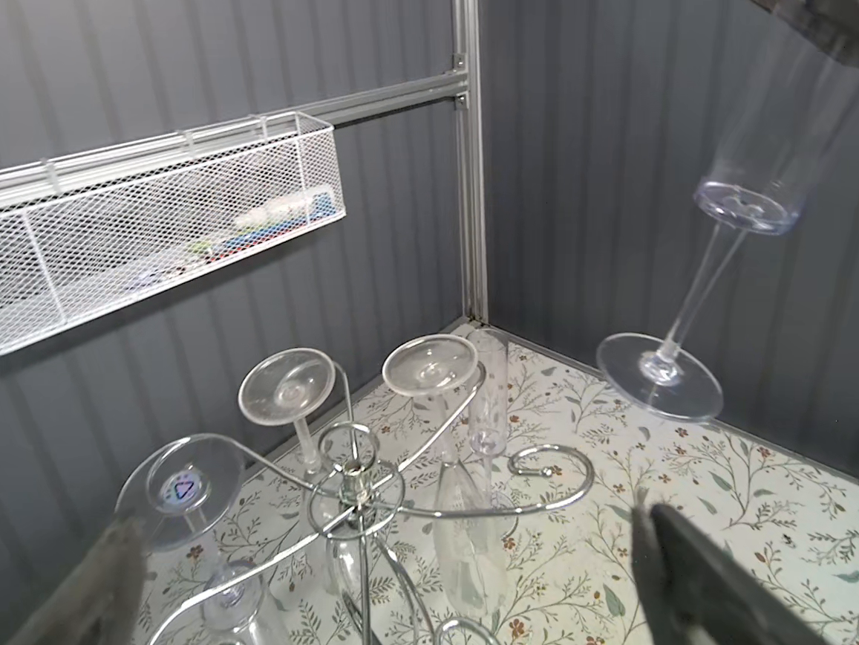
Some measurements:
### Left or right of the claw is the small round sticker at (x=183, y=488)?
Left.

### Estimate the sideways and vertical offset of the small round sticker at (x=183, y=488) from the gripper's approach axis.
Left by 0.116 m, down by 0.155 m.

